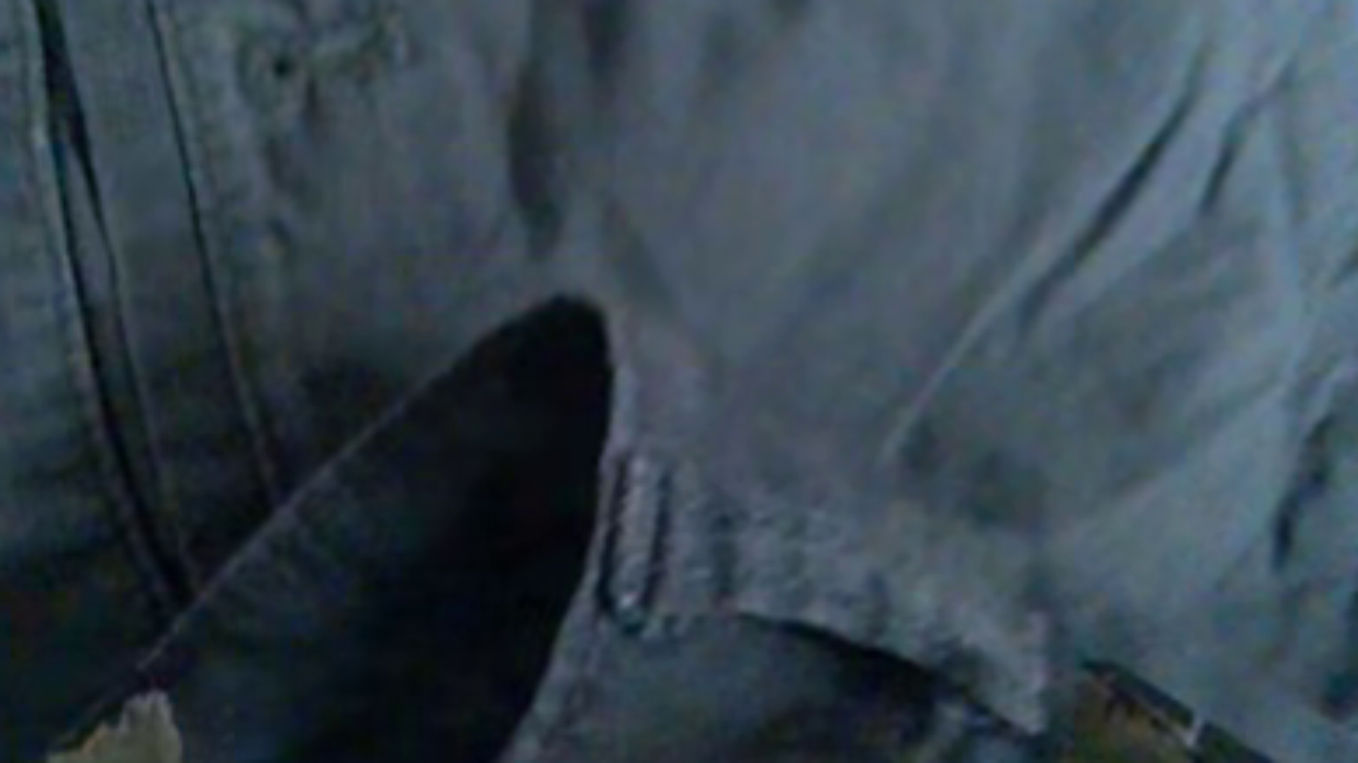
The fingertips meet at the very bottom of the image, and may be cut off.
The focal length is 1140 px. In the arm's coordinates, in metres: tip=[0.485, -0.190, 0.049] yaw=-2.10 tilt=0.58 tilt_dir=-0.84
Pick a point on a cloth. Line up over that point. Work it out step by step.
Cloth: at (1083, 68)
Where the gripper would land: (541, 620)
Error right in the image ≈ 0.083 m
Error up in the image ≈ 0.081 m
Image right, in the arm's axes = (cos(yaw), sin(yaw)) = (cos(-2.10), sin(-2.10)) = (-0.505, -0.863)
Image up, in the arm's axes = (-sin(yaw), cos(yaw)) = (0.863, -0.505)
Move = error right × image right + error up × image up = 0.083 × (-0.505, -0.863) + 0.081 × (0.863, -0.505) = (0.028, -0.113) m
New position = tip + move = (0.485, -0.190) + (0.028, -0.113) = (0.513, -0.303) m
Length of the move = √(0.028² + (-0.113)²) = 0.116 m
Already lined up (within 0.02 m)? 0.116 ≥ 0.02, so no
